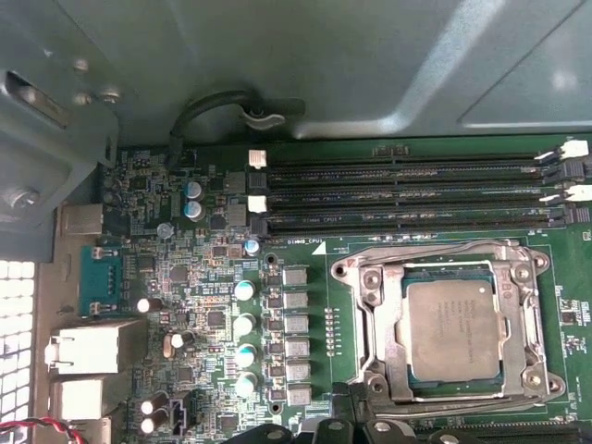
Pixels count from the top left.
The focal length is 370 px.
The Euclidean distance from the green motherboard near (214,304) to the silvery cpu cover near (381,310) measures 7.6 cm.
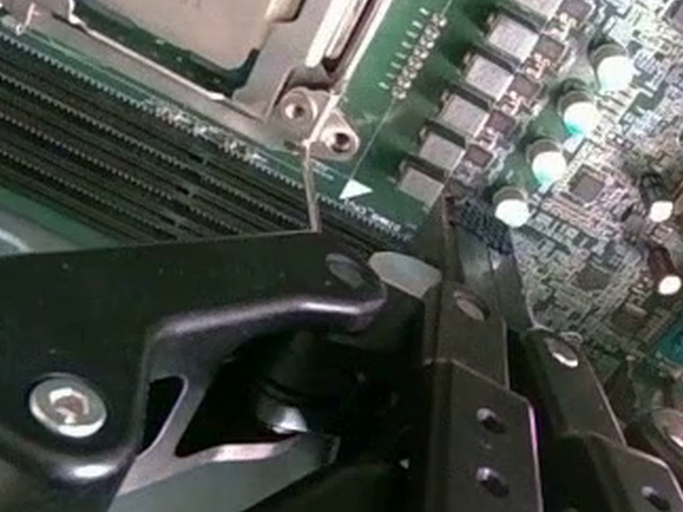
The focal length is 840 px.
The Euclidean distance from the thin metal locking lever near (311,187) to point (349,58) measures 3.6 cm.
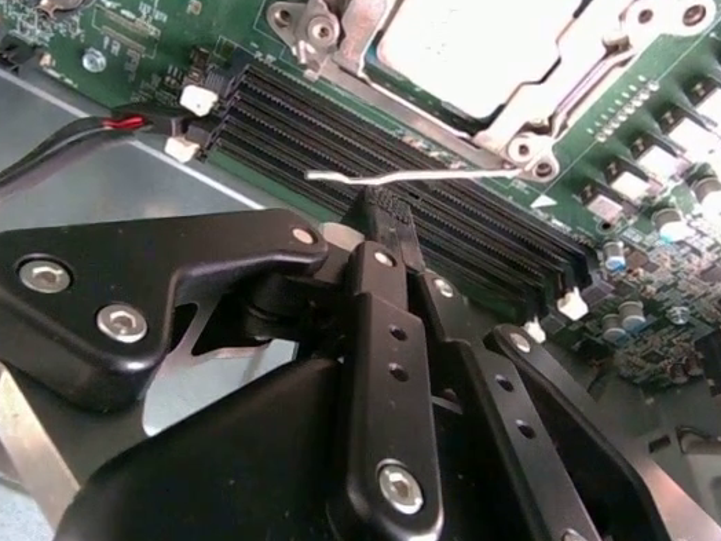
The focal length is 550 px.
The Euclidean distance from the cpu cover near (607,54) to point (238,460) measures 14.2 cm.
